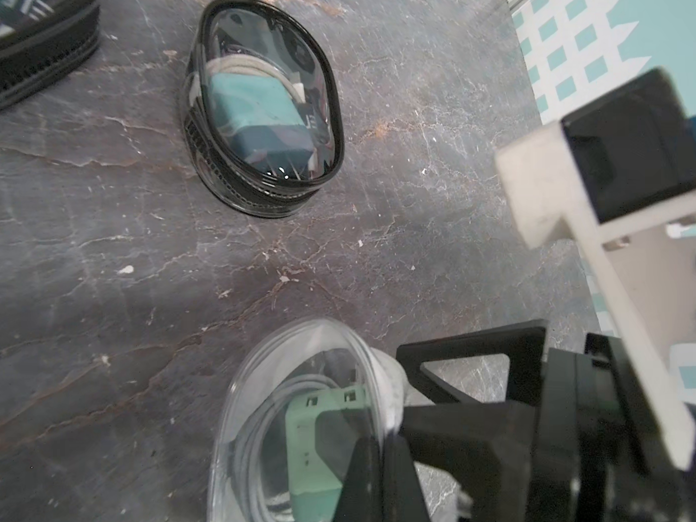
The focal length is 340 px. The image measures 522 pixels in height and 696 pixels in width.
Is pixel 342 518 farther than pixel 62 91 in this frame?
No

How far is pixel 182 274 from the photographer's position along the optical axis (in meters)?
0.164

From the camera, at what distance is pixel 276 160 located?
0.565 ft

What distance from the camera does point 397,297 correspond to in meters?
0.245

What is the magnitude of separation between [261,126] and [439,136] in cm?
22.4

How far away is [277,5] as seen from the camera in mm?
249

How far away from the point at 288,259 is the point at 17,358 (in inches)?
4.45

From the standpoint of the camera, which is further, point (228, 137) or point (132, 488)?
point (228, 137)

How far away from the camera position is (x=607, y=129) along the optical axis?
0.084 m

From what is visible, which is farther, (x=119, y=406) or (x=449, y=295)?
(x=449, y=295)

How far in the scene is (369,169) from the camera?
26.2 cm

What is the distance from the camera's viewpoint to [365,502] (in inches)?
2.70

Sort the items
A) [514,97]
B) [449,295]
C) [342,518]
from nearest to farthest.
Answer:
[342,518], [449,295], [514,97]

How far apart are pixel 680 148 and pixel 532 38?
0.731 m

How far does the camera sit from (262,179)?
0.164 metres

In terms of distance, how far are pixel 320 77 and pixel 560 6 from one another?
0.657 meters

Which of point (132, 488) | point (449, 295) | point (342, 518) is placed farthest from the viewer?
point (449, 295)

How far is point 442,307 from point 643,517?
212 mm

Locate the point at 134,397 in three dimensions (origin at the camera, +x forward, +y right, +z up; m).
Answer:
(0.142, -0.085, -0.052)

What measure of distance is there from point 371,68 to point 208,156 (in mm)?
188

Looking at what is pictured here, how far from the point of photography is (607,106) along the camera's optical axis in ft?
0.275

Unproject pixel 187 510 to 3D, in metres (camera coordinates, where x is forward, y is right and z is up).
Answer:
(0.142, -0.065, -0.096)

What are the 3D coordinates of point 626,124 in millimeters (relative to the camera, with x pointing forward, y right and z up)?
(82, 73, 33)
